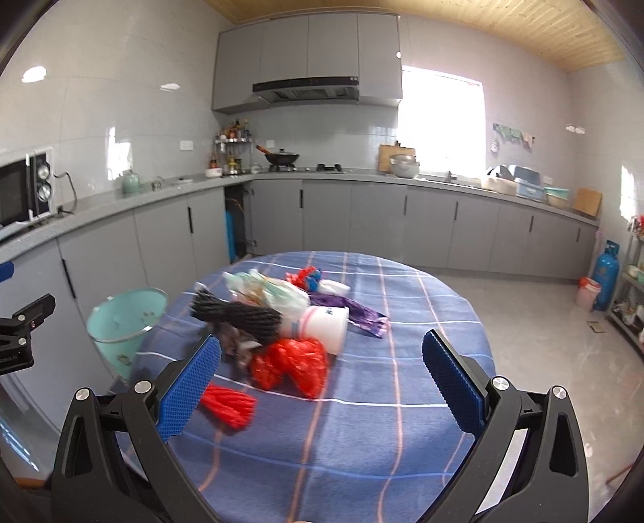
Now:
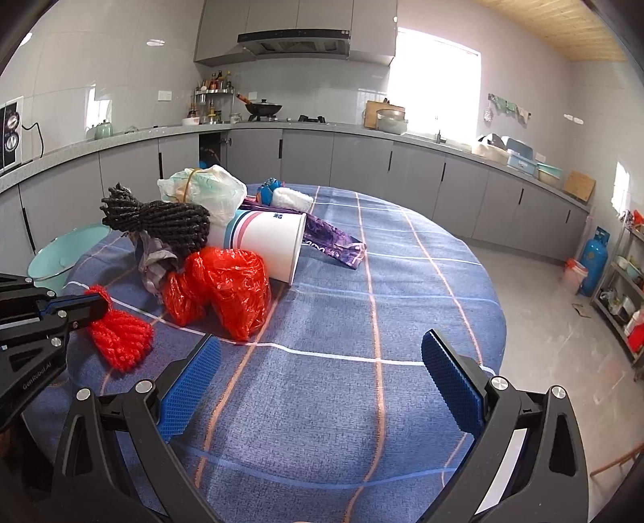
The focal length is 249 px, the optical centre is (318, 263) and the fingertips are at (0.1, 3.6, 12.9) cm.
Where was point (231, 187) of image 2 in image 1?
[297, 297]
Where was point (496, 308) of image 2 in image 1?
[487, 360]
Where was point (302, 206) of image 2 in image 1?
[341, 293]
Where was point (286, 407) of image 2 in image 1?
[346, 435]
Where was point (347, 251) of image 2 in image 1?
[375, 324]
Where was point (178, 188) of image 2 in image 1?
[249, 289]
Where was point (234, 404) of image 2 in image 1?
[317, 436]
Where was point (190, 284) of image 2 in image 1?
[274, 364]
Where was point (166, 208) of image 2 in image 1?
[249, 311]
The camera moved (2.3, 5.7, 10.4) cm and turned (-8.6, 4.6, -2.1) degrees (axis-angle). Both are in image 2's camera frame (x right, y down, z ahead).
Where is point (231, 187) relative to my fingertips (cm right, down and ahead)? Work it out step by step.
Match in image 1: (297, 297)
Lens distortion: too large to triangulate
Depth ≈ 18.5 cm
Right of the camera ≈ -7.0 cm
Down from the camera ≈ -6.2 cm
From the fingertips = (right, down, depth) - fingertips = (-7.0, -6.2, 18.5) - (0.1, 3.6, 12.9) = (-7.1, -9.8, 5.6) cm
Between the fingers? no
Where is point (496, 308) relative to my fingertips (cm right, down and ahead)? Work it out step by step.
Match in image 1: (487, 360)
Lens distortion: too large to triangulate
Depth ≈ 22.1 cm
Right of the camera ≈ 19.8 cm
Down from the camera ≈ 5.0 cm
From the fingertips = (right, down, depth) - fingertips = (19.8, 5.0, 22.1) - (0.1, 3.6, 12.9) = (19.7, 1.4, 9.2) cm
Between the fingers? no
